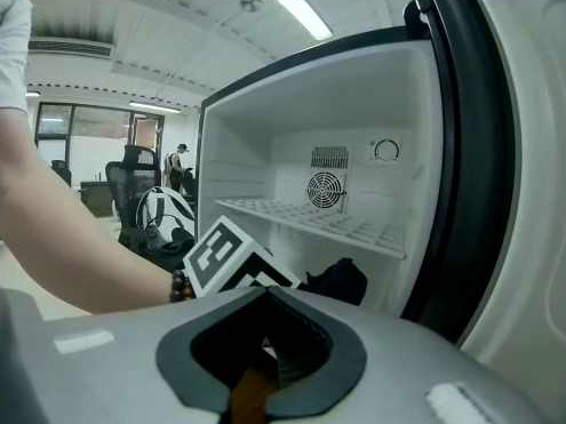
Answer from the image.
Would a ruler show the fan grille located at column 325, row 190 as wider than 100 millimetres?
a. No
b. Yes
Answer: a
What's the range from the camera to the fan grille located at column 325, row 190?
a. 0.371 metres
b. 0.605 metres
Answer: a
